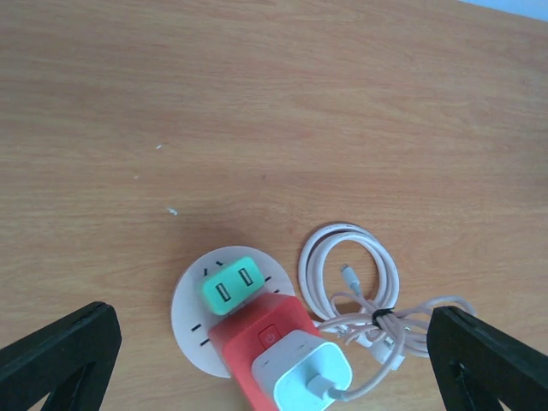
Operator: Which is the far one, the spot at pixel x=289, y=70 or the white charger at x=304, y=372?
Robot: the spot at pixel x=289, y=70
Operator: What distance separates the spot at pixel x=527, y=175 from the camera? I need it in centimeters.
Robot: about 44.3 centimeters
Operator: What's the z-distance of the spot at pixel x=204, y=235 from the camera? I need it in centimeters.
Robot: about 29.8 centimeters
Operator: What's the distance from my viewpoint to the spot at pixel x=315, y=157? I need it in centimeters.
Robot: about 35.0 centimeters
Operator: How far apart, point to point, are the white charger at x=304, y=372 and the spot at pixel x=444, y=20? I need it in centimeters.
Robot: about 50.1 centimeters
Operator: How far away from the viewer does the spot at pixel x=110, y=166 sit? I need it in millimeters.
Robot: about 286 millimeters
